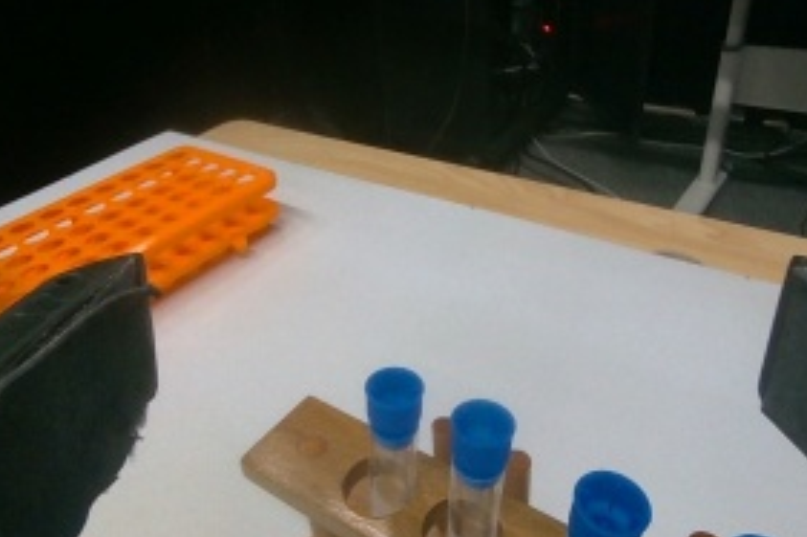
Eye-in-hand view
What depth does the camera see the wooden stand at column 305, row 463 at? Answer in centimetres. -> Maybe 20.1 cm.
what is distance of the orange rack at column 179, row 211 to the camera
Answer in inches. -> Estimated at 17.4 in.
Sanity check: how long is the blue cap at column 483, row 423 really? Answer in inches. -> I'd say 0.8 in.
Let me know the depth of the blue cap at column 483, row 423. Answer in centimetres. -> Estimated at 16.0 cm.
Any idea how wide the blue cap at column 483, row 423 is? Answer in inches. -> My estimate is 0.6 in.
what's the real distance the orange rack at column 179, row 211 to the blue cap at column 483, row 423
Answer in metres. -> They're about 0.338 m apart.
